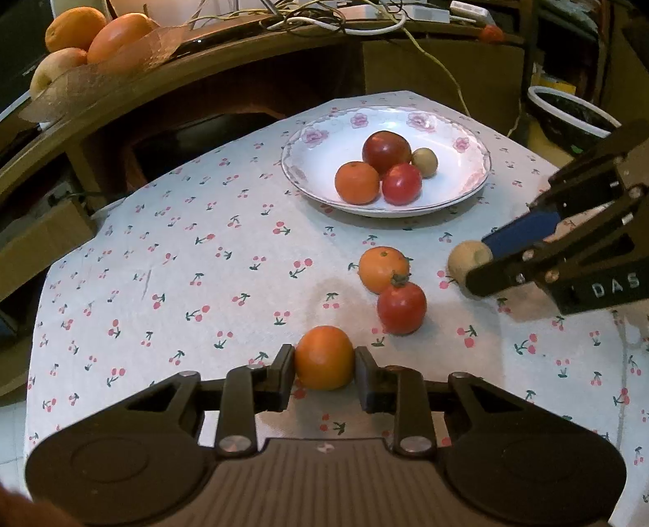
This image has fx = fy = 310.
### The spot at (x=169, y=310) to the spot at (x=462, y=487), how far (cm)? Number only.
21.2

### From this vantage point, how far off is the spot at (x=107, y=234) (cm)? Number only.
28.1

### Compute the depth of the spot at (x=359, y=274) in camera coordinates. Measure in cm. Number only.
20.4

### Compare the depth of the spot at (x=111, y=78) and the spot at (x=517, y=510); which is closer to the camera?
spot at (x=517, y=510)

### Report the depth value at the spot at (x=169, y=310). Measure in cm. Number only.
20.1

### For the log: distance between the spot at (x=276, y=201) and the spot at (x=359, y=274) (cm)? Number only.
11.0

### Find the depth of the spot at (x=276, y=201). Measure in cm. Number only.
26.6

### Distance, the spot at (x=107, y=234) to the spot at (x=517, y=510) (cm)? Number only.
38.1

